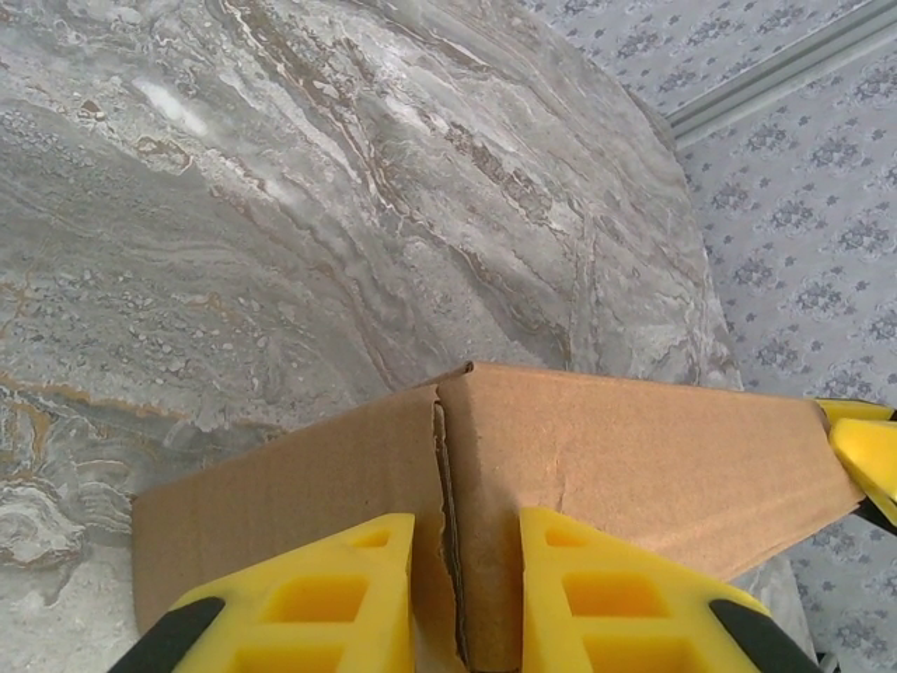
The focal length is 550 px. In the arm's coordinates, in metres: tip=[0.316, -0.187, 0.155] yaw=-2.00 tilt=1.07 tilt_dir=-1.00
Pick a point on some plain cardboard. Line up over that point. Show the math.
Plain cardboard: pixel (715, 480)
Spot straight below the gripper: (463, 544)
Error right in the picture ≈ 0.094 m
Error up in the picture ≈ 0.019 m
Picture right, in the arm's axes = (cos(yaw), sin(yaw)) = (cos(-2.00), sin(-2.00)) = (-0.416, -0.909)
Picture up, in the arm's axes = (-sin(yaw), cos(yaw)) = (0.909, -0.416)
Move = error right × picture right + error up × picture up = 0.094 × (-0.416, -0.909) + 0.019 × (0.909, -0.416) = (-0.022, -0.093) m
New position = tip + move = (0.316, -0.187) + (-0.022, -0.093) = (0.294, -0.280) m
Distance to move = √((-0.022)² + (-0.093)²) = 0.096 m
Already lined up (within 0.02 m)? 0.096 ≥ 0.02, so no
